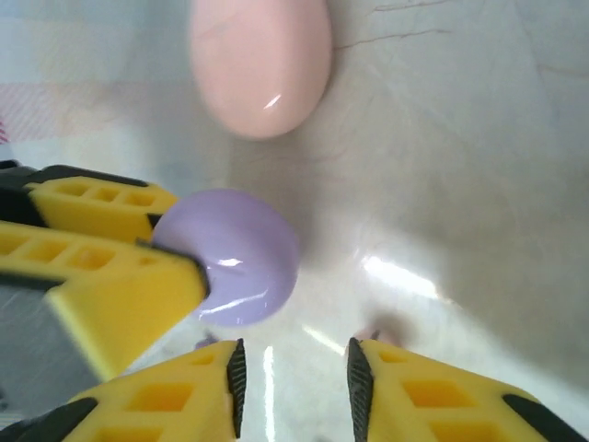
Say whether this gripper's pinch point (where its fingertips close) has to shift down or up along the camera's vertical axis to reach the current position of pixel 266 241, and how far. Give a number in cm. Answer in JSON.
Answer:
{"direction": "up", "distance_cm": 2.9}

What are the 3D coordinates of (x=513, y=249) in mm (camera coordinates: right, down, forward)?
(50, 6, 81)

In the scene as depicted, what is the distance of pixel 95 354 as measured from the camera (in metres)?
0.10

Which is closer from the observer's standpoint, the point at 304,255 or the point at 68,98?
the point at 304,255

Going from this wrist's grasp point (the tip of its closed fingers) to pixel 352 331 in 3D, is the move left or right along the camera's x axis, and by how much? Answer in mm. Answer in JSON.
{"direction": "right", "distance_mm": 20}

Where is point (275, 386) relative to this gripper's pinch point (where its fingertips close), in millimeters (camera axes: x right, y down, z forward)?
(-9, 45, 83)

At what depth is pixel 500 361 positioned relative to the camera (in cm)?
9.1

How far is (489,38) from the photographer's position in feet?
0.24

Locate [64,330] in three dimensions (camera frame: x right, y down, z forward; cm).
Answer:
(-5.7, 2.8, 9.1)

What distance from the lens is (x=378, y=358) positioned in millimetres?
77

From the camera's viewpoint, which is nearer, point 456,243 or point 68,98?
point 456,243

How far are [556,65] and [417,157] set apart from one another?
0.03m

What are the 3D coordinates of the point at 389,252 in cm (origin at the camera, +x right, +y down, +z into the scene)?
(2.9, 0.9, 10.5)

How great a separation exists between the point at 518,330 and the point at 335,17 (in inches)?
3.58

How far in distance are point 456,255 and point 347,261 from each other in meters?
0.04

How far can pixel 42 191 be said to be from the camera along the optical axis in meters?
0.12

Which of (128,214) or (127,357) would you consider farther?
(128,214)

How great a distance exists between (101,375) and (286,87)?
0.305ft

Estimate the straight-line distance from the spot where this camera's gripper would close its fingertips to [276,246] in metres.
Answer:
0.03

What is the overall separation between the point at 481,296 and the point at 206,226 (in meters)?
0.07

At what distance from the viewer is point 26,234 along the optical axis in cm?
10.2

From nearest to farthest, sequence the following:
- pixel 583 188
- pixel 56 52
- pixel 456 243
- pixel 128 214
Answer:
pixel 583 188 < pixel 456 243 < pixel 128 214 < pixel 56 52

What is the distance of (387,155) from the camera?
0.10 m

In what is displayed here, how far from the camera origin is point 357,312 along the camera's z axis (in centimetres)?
12.2

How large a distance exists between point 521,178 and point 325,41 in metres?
0.06

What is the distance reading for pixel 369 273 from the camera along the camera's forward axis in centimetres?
11.3

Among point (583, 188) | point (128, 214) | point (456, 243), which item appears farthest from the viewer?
point (128, 214)
